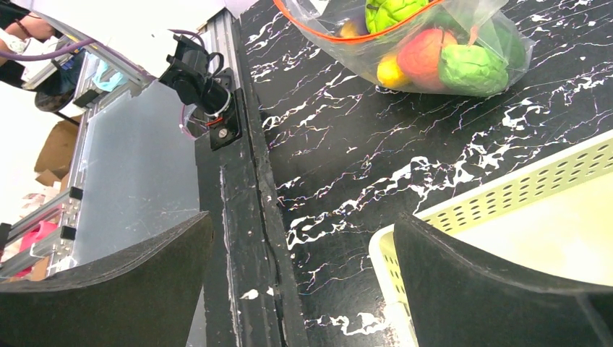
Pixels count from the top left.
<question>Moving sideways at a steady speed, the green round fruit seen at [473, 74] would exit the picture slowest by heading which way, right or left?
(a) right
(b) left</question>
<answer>(b)</answer>
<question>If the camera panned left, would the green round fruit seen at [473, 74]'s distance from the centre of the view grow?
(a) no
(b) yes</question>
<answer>(b)</answer>
